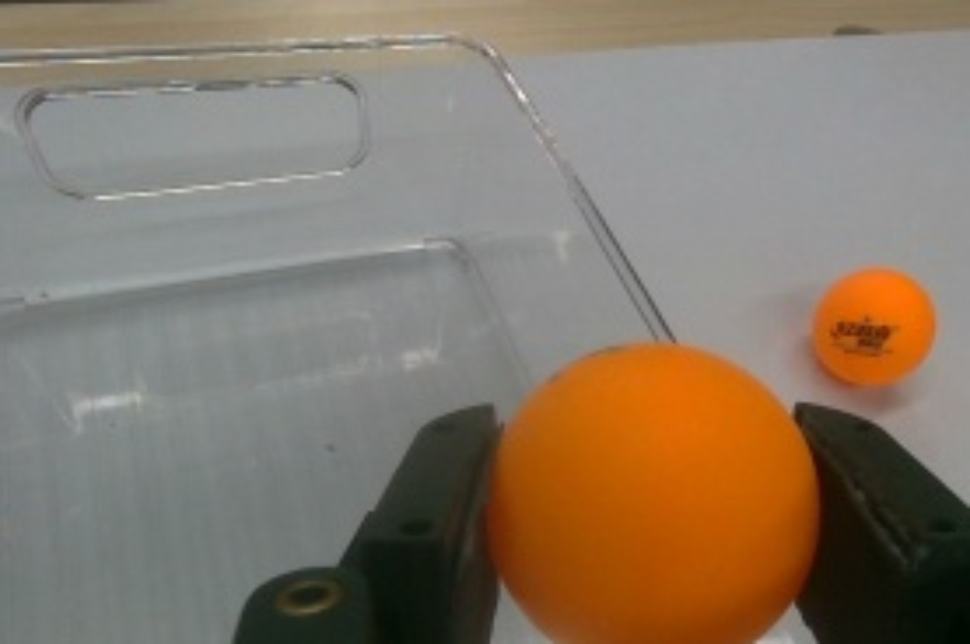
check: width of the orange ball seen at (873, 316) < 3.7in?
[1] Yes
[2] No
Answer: [1] Yes
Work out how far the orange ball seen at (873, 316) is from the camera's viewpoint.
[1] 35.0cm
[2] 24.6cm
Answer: [2] 24.6cm
